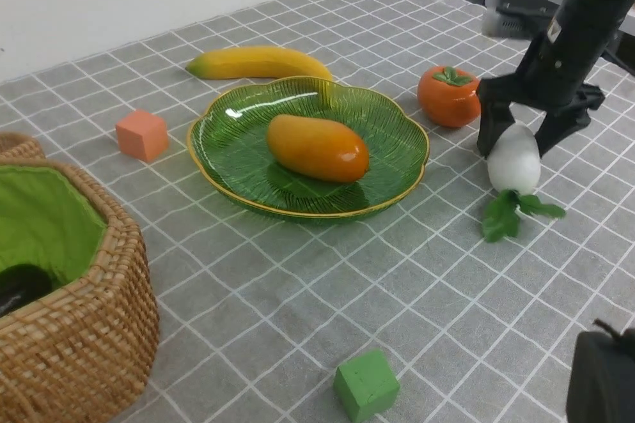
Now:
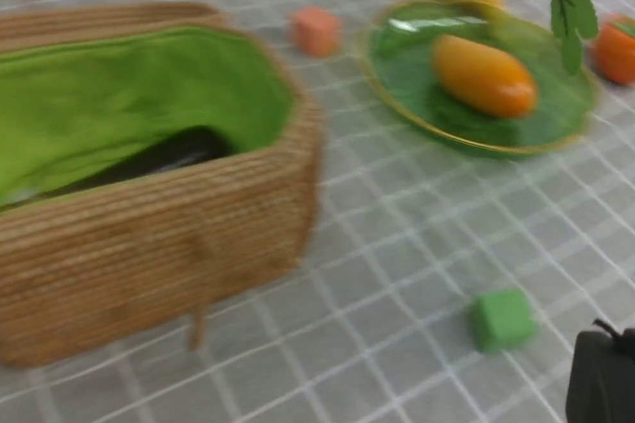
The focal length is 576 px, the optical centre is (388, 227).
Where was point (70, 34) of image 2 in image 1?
out of view
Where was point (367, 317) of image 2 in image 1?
[231, 421]
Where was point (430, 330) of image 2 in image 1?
[296, 417]
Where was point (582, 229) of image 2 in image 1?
[435, 271]
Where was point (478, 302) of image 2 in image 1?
[339, 374]
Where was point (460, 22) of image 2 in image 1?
[291, 98]
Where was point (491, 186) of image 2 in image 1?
[342, 251]
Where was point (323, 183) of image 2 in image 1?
[166, 292]
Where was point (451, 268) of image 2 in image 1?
[311, 344]
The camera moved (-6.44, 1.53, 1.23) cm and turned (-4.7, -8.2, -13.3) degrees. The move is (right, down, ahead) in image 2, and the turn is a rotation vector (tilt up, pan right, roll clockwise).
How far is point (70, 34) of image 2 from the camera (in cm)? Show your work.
In image 1: out of view, so can't triangulate
Estimated depth ~ 39.6 cm
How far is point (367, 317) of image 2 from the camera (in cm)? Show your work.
In image 1: (231, 421)
Lens distortion: small
Without the rotation = (231, 421) rotated by (4.7, 8.2, 13.3) degrees = (286, 335)
Parallax in x = 286 - 367 = -81 px
Pixels from centre = 286 - 388 = -102 px
Depth = (focal length * move right - pixels from centre * move ahead) / parallax = (576 * (-6.44) - (-102) * 1.23) / (-81) = (-3709.44 - (-125.46)) / (-81) = -3583.98 / (-81) = 44.2 cm
